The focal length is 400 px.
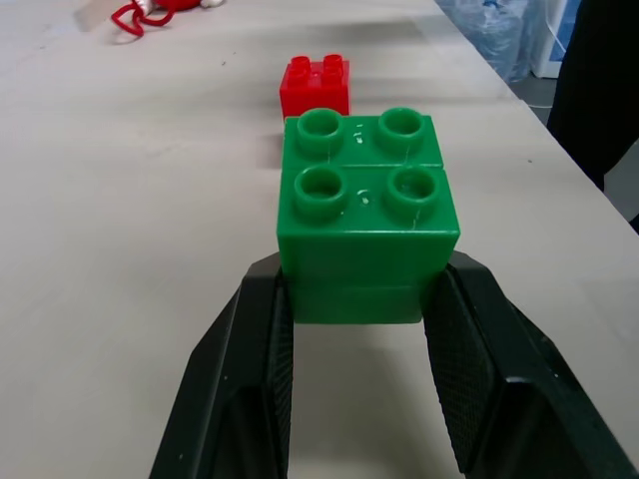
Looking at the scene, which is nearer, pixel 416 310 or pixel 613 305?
pixel 416 310

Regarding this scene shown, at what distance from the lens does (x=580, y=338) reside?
0.374 ft

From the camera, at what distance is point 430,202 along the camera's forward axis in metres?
0.071

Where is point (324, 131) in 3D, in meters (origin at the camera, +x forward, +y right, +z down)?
(0.088, 0.001, -0.024)

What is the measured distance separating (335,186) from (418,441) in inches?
2.42

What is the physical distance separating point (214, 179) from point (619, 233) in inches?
6.72

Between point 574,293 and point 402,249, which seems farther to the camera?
point 574,293

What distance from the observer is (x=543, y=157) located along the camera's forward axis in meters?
0.183

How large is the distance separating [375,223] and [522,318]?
3.0 cm

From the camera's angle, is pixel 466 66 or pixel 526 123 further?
pixel 466 66

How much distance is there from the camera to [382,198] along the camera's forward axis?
76 millimetres

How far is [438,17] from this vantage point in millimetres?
340

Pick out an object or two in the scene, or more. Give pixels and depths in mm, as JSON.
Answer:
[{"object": "red cube", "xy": [315, 86], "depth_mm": 178}, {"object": "green cube", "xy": [363, 215], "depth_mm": 74}]

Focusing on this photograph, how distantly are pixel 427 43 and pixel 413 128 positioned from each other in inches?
9.87

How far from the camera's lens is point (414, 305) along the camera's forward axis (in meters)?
0.089

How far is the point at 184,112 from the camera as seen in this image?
24.0 centimetres

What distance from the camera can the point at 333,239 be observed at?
0.073 m

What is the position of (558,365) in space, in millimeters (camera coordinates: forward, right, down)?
(61, 37, 20)
